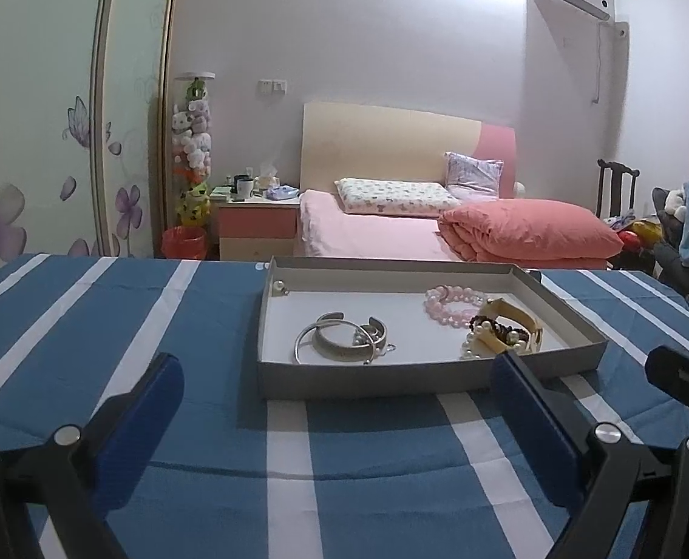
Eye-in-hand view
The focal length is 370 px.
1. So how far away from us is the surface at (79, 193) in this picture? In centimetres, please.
113.4 cm
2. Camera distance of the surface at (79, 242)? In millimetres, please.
1171 mm
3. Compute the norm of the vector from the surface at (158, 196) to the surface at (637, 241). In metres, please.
3.008 m
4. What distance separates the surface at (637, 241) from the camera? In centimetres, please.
182.0 cm
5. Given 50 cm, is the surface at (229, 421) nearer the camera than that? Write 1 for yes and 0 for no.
1
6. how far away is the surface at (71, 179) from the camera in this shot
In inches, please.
41.9 in
